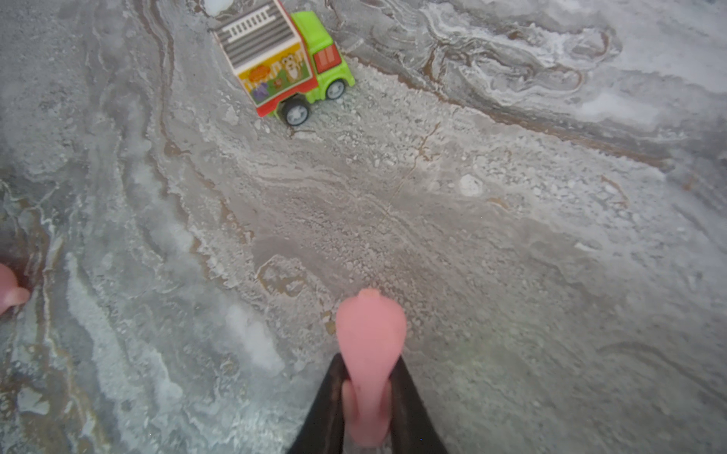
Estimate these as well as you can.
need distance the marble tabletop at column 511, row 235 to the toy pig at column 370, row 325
about 7.4 cm
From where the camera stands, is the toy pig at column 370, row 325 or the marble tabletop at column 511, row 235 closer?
the toy pig
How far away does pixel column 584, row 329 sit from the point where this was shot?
about 10.3 cm
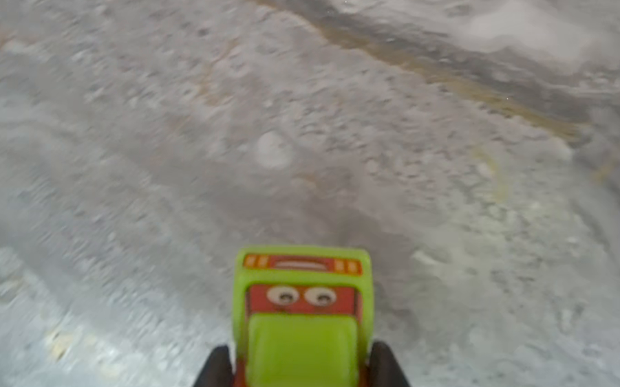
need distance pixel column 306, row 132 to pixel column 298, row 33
about 2.8 cm
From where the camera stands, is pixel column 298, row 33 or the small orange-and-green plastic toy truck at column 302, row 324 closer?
the small orange-and-green plastic toy truck at column 302, row 324
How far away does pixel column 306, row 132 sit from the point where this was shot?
about 13.7 cm
